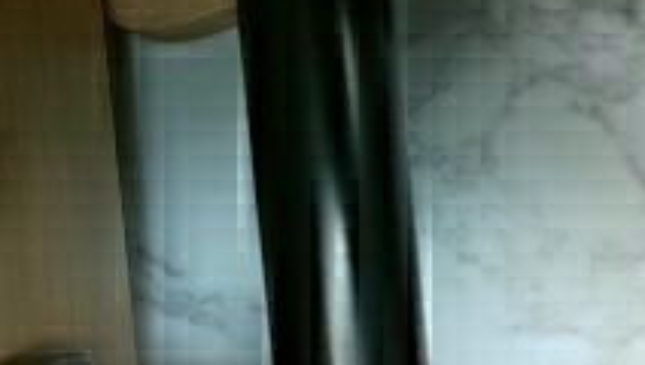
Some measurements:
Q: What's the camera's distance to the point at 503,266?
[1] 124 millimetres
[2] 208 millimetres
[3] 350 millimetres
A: [2]
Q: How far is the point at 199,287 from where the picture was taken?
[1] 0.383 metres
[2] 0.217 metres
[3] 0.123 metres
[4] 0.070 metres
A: [2]
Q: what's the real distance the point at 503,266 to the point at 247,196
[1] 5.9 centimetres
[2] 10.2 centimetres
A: [1]
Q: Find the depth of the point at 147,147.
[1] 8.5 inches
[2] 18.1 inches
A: [1]
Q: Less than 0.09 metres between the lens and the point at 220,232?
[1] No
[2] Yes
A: [1]
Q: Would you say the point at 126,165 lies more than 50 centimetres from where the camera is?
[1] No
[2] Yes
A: [1]
